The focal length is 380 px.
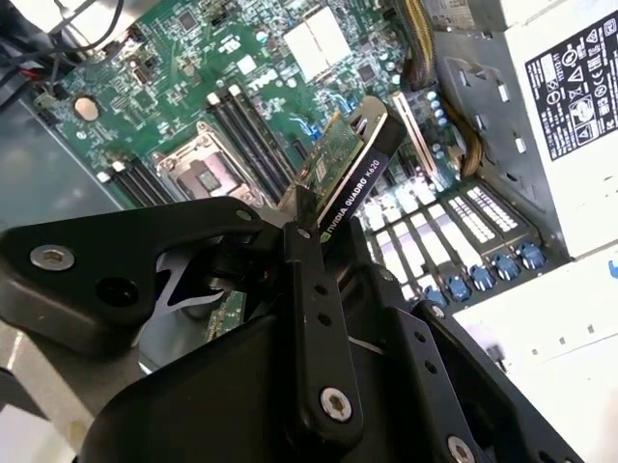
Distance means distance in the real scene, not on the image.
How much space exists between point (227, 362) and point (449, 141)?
1.162ft

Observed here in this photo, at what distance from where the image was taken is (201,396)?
62 mm

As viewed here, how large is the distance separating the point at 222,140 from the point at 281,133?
5.6 centimetres

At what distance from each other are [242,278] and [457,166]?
0.324 metres

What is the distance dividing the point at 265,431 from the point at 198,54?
336 mm

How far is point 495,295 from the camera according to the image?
11.05 inches

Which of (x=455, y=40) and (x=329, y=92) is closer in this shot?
(x=455, y=40)

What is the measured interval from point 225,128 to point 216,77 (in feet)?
0.148

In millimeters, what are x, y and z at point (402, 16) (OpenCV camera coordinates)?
(63, -143, 253)

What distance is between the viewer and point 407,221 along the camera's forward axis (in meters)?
0.402

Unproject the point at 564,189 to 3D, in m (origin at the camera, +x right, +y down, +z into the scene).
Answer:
(0.164, -0.026, 0.242)

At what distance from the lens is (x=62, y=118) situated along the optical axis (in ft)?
1.147

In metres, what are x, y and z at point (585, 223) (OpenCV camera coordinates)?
(0.186, -0.005, 0.254)

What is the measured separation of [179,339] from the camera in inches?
14.88

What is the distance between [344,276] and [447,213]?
27.9cm

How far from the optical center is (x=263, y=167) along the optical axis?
0.377m

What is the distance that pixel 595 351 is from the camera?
0.557 metres

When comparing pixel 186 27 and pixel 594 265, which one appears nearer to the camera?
pixel 594 265

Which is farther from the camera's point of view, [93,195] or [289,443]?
[93,195]

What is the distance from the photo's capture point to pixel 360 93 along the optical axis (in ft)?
1.140

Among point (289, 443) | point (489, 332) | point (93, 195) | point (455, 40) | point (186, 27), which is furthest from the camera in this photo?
point (489, 332)

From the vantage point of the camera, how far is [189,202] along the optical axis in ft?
0.339

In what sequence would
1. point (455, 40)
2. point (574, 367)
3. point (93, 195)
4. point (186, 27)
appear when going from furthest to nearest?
1. point (574, 367)
2. point (93, 195)
3. point (186, 27)
4. point (455, 40)
